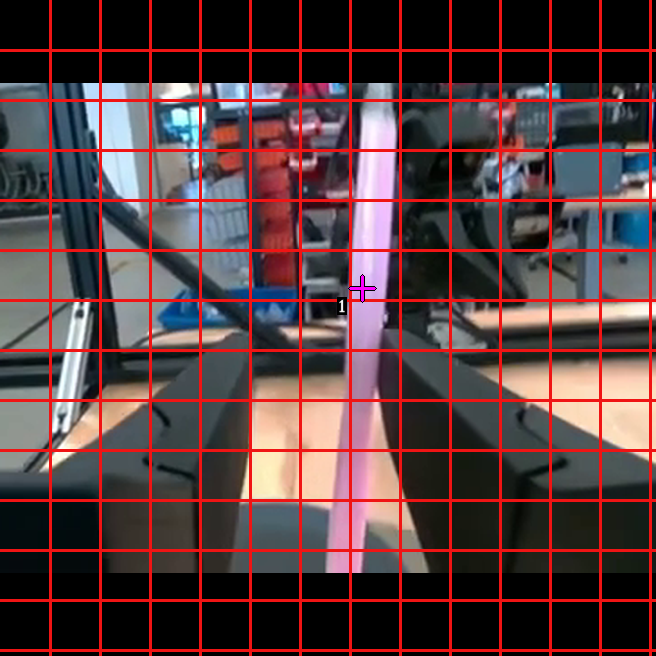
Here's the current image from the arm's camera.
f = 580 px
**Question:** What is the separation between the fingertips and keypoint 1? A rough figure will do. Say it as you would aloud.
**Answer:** two centimetres

